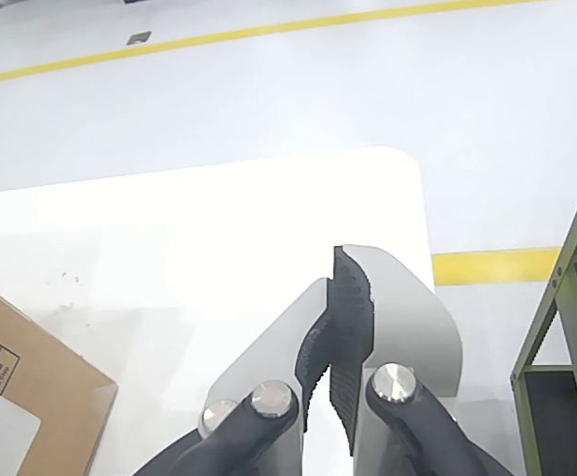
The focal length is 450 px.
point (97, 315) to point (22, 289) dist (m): 0.111
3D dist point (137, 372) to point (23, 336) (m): 0.110
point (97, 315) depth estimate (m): 0.443
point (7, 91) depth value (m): 2.386
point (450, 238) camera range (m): 1.171
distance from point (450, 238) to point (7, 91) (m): 2.304
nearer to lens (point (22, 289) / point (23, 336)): point (23, 336)
